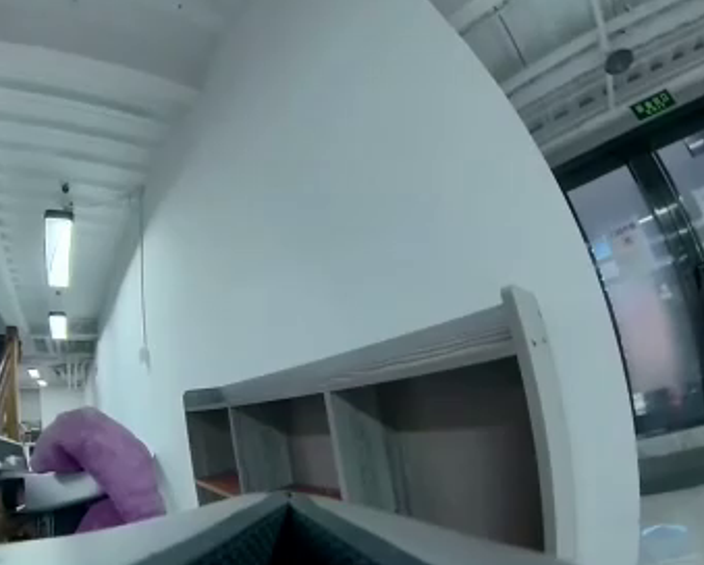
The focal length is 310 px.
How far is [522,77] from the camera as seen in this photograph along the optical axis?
178.4 centimetres

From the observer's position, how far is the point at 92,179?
1.71 m

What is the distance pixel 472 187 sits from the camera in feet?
1.27

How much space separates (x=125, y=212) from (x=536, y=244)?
260.4 cm

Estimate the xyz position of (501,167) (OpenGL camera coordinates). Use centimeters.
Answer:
(18.2, 14.1, -36.6)

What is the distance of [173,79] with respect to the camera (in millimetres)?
1324

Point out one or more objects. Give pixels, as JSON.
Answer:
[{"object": "cloth", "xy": [109, 468]}, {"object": "shelf", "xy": [424, 416]}]

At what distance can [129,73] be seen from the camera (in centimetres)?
118.4

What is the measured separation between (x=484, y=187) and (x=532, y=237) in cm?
8.3

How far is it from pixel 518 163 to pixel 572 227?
0.10m

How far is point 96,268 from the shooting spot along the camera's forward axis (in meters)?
2.55

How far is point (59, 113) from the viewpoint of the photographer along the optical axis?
3.925ft

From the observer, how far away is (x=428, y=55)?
43.9cm

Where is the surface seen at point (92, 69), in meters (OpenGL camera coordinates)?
(-1.182, 1.098, -1.066)

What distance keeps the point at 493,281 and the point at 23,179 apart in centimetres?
266.1
